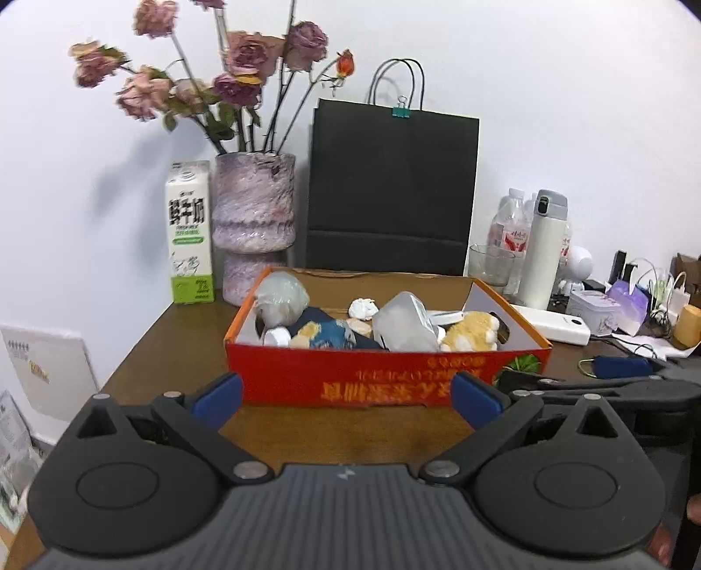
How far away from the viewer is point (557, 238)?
472 millimetres

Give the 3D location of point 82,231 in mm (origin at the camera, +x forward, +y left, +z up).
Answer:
(535, 583, 137)

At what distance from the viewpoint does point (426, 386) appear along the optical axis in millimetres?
298

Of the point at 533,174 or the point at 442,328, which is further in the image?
the point at 533,174

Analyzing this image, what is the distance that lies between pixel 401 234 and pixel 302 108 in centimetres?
28.7

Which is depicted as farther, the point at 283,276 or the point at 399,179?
the point at 399,179

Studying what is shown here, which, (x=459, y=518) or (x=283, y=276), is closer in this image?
(x=459, y=518)

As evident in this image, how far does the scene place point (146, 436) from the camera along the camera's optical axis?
0.259 ft

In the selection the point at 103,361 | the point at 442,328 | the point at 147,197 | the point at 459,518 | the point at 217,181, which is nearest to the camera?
the point at 459,518

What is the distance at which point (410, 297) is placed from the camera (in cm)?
37.5

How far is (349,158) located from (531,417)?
0.45 meters

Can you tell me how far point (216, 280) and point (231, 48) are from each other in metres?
0.40

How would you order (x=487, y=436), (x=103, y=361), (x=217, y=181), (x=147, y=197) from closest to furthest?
(x=487, y=436) → (x=217, y=181) → (x=147, y=197) → (x=103, y=361)

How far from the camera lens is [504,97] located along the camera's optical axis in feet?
1.69

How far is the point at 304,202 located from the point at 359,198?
12.9 cm

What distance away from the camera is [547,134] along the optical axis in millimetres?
545

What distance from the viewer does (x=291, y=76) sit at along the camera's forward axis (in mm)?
362

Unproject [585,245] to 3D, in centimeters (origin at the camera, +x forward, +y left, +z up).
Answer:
(65.0, -59.4, 12.0)

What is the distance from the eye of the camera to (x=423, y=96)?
513 millimetres

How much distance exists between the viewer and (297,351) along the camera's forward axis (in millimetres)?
274

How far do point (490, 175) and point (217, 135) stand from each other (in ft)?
1.64

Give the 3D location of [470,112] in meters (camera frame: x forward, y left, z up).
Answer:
(0.527, -0.237, 0.350)

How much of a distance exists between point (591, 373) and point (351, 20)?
0.71 m
